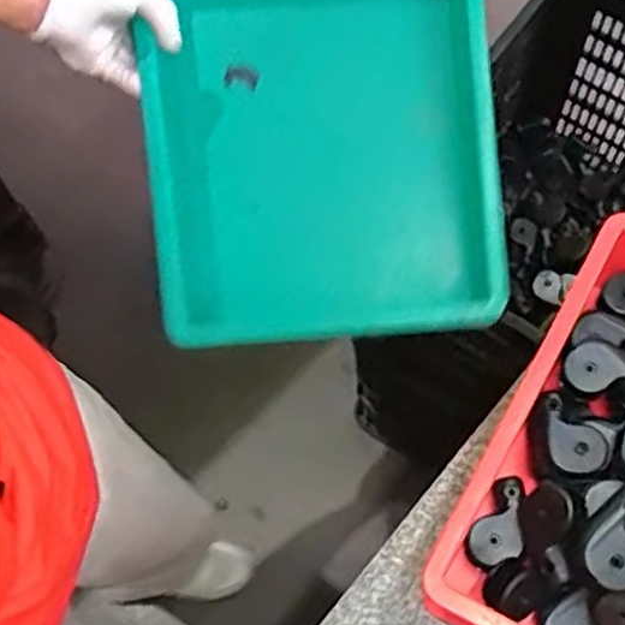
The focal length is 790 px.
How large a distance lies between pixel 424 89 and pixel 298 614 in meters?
0.897

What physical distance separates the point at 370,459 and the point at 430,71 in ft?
2.693

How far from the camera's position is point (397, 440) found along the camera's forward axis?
4.312 ft

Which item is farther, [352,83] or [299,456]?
[299,456]

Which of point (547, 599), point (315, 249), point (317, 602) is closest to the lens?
point (547, 599)

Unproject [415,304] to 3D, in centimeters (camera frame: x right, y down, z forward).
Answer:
(8.4, -0.5, 63.2)

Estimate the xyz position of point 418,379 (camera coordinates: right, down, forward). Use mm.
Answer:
(156, 98, 1126)

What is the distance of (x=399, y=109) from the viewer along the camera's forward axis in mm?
681

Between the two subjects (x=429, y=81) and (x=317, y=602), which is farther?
(x=317, y=602)

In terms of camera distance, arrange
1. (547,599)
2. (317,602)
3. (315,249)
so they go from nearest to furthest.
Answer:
(547,599) → (315,249) → (317,602)

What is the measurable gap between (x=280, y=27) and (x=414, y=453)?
0.777 metres

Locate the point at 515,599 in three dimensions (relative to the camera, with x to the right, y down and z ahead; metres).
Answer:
(0.138, 0.195, 0.505)

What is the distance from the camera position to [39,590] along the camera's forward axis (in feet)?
1.603

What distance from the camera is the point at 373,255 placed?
2.147 feet

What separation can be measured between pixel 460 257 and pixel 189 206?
0.734 feet

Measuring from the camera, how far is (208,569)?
1250mm

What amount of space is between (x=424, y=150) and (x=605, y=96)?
2.154 feet

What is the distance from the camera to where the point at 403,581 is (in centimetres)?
56.5

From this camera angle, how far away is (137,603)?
49.45 inches

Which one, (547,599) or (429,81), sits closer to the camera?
(547,599)

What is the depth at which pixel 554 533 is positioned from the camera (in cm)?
52.0

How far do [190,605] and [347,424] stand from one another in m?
0.403

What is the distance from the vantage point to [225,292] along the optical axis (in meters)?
0.644
